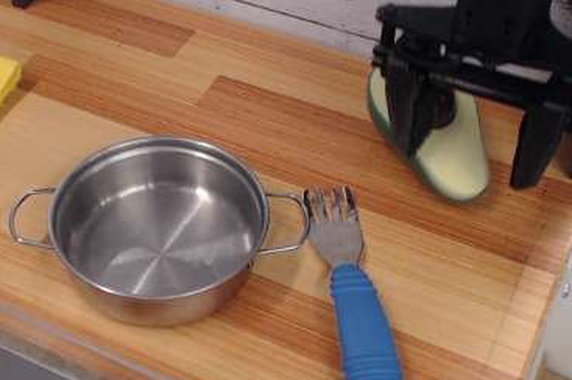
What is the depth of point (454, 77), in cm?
41.9
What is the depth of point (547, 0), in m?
0.406
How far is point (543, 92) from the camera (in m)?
0.401
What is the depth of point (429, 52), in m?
0.428
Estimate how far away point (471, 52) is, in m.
0.397
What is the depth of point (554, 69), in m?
0.386
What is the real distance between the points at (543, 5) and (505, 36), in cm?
2.9
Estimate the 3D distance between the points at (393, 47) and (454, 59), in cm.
2.8
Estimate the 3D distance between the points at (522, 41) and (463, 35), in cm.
2.4
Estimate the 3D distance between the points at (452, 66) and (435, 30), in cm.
2.0
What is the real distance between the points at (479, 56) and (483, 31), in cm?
1.1
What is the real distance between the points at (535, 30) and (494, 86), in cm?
2.9
